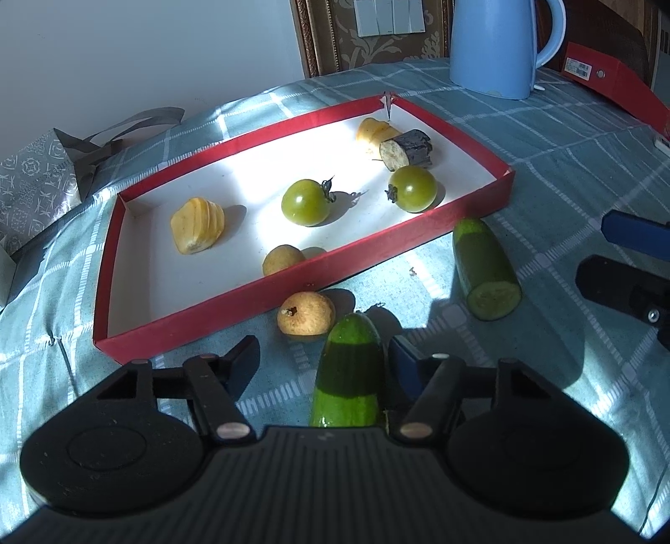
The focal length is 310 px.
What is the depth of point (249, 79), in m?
0.570
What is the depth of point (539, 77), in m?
0.464
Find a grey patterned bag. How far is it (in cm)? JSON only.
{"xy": [66, 167], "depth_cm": 29.8}
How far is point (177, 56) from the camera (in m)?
0.473
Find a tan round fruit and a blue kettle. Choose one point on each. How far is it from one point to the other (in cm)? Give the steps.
Tan round fruit: pixel (282, 257), depth ≈ 17.9 cm
Blue kettle: pixel (496, 59), depth ≈ 34.3 cm
Difference across the image ≈ 42.0 cm
Depth difference = 34.3 - 17.9 = 16.4 cm
Total distance = sqrt(difference across the image^2 + depth difference^2) = sqrt(42.0^2 + 16.4^2) = 45.1 cm
